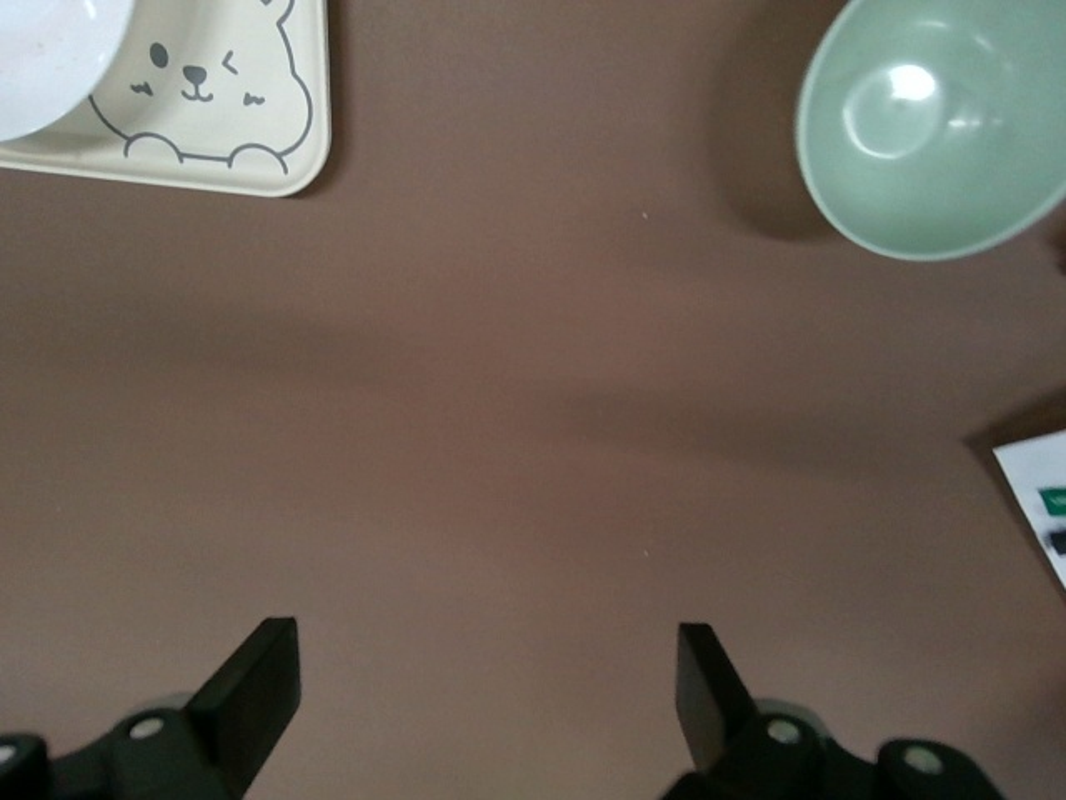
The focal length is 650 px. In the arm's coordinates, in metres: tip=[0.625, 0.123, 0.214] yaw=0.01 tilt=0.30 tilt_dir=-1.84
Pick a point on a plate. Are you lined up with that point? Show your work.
Plate: pixel (42, 59)
Going straight down, the gripper lands at: (546, 356)
Offset right in the image ≈ -0.244 m
Offset up in the image ≈ 0.152 m
Image right, in the arm's axes = (cos(yaw), sin(yaw)) = (cos(0.01), sin(0.01)) = (1.000, 0.010)
Image up, in the arm's axes = (-sin(yaw), cos(yaw)) = (-0.010, 1.000)
Move = offset right · image right + offset up · image up = -0.244 · (1.000, 0.010) + 0.152 · (-0.010, 1.000) = (-0.246, 0.150) m
Target = tip + move = (0.625, 0.123) + (-0.246, 0.150) = (0.379, 0.273) m
Distance to move = √((-0.246)² + 0.150²) = 0.288 m
Lined up (within 0.02 m)? 0.288 ≥ 0.02, so no
